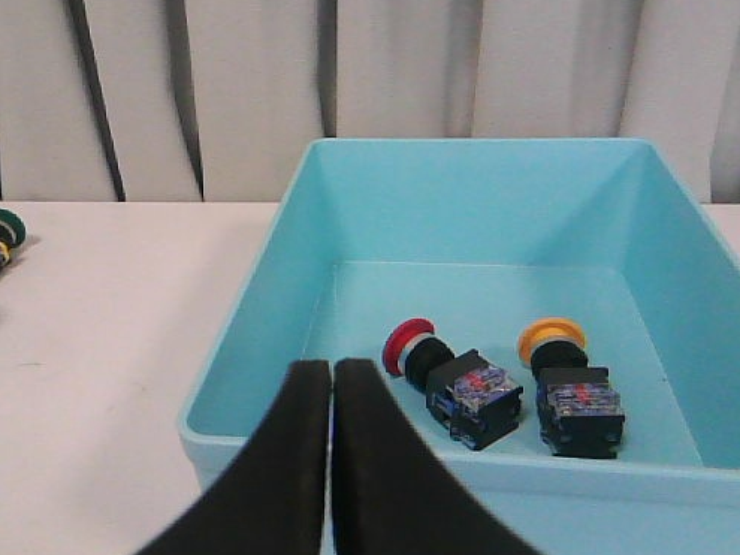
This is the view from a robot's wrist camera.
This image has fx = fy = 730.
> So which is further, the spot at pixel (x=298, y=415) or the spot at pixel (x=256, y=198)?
The farther one is the spot at pixel (x=256, y=198).
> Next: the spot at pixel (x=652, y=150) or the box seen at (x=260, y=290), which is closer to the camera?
Closer: the box seen at (x=260, y=290)
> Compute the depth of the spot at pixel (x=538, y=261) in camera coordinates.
The depth is 565 mm.
